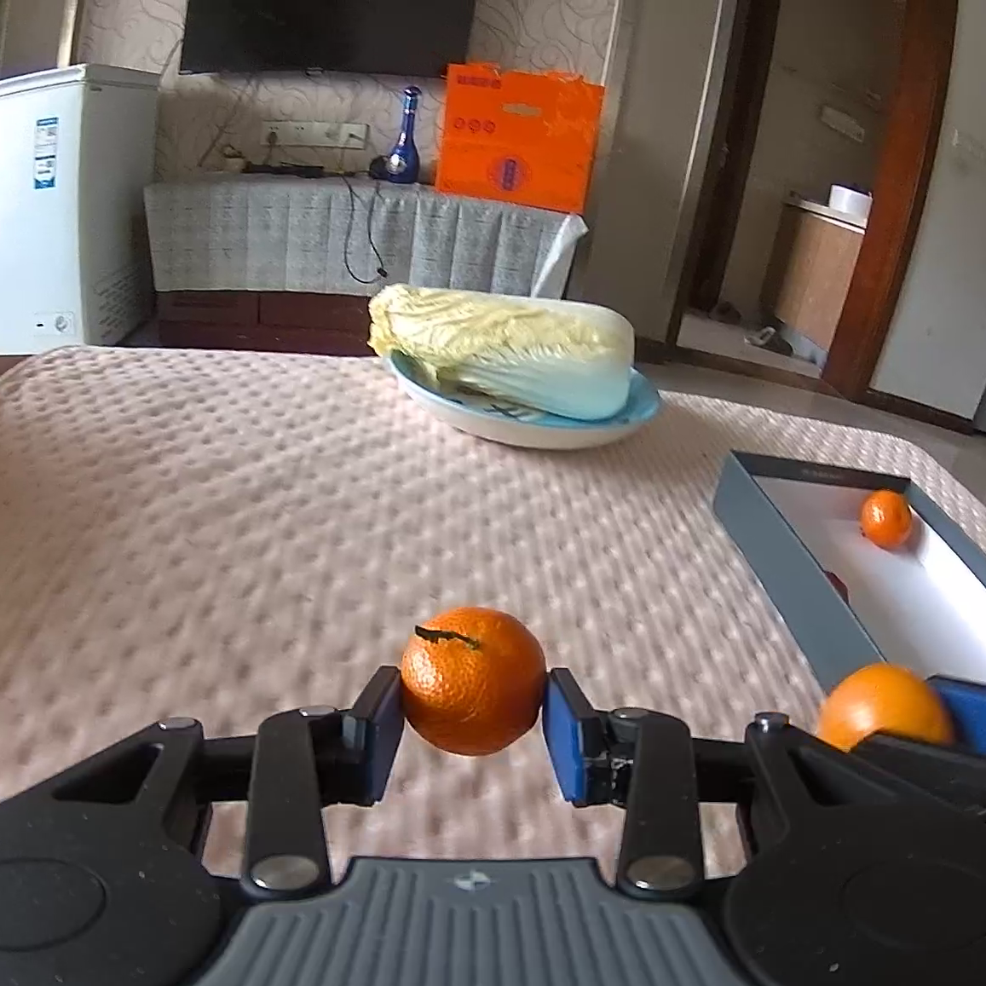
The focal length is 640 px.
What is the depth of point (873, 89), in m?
2.435
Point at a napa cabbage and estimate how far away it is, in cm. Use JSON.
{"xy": [501, 354], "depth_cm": 42.5}
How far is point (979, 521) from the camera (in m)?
0.461
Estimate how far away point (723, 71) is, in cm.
158.8
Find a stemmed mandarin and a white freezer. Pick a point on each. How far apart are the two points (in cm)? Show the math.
Stemmed mandarin: at (474, 693), depth ≈ 13.8 cm
White freezer: at (8, 204), depth ≈ 115.9 cm
Offset across the image ≈ 152.2 cm
Depth offset = 115.9 − 13.8 = 102.1 cm
Total distance = √(offset across the image² + depth offset²) = √(152.2² + 102.1²) = 183.3 cm
